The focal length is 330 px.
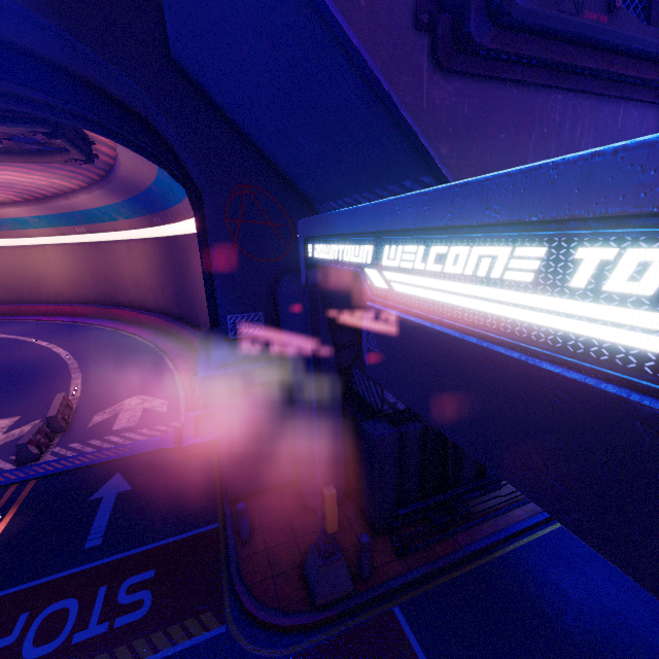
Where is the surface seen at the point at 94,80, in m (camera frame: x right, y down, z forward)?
(-5.64, -5.96, 7.90)

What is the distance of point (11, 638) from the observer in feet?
20.8

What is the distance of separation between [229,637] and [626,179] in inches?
339

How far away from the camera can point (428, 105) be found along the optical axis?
146 inches

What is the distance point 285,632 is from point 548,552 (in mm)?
6037

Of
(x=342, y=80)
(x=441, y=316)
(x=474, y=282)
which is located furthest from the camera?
(x=342, y=80)

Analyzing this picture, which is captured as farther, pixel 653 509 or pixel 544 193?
pixel 544 193

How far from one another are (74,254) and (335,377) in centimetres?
3774

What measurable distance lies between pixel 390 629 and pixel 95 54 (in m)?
12.3

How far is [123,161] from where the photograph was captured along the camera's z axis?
1522 centimetres

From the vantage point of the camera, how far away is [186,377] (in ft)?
59.3

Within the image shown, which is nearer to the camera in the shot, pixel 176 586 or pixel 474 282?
pixel 474 282

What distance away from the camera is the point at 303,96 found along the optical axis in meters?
4.71

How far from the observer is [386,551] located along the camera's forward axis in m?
7.55

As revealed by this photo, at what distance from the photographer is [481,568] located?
7266 mm

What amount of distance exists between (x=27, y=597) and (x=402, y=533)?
8341 mm

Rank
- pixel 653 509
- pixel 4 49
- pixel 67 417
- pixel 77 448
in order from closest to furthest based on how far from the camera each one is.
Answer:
1. pixel 653 509
2. pixel 4 49
3. pixel 77 448
4. pixel 67 417

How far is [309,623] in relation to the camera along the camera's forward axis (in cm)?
622

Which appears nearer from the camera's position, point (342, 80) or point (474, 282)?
point (474, 282)

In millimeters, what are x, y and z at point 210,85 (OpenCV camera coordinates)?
(-2363, -4839, 6547)

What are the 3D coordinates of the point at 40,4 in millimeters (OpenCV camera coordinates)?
(-5191, -5839, 5922)

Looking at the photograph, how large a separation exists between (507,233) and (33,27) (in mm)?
9785

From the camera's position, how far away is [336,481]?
8.67 m
